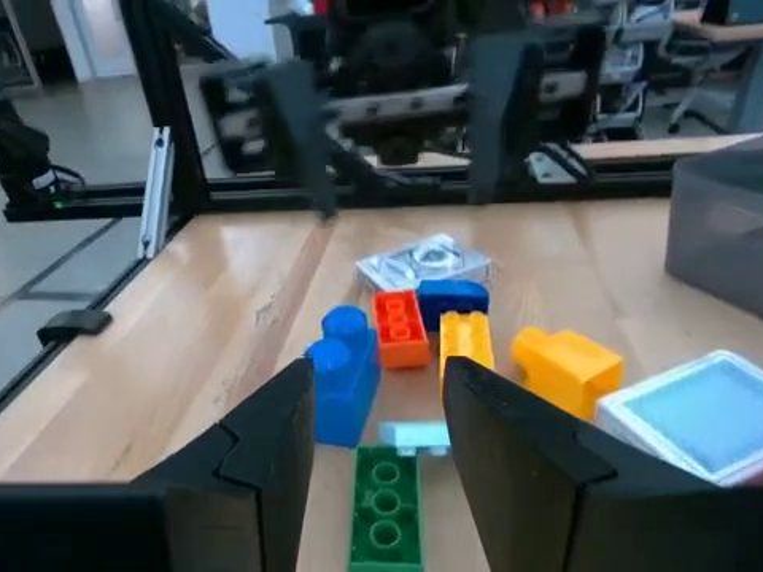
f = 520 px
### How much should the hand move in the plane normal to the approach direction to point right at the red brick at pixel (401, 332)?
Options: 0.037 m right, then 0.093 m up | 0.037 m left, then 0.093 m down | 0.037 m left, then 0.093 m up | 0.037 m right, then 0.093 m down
0.037 m right, then 0.093 m down

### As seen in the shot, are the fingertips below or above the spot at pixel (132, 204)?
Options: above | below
below

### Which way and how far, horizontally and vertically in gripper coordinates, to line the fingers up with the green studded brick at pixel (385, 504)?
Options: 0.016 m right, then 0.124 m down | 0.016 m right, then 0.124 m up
0.016 m right, then 0.124 m down

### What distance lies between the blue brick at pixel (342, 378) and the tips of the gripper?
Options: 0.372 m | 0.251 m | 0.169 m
0.169 m

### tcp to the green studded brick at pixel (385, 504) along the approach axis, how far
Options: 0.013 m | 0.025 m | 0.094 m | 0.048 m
0.094 m

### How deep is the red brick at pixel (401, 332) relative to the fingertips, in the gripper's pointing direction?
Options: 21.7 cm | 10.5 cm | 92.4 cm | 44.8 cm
21.7 cm

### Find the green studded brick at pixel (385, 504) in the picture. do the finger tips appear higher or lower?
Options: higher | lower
higher

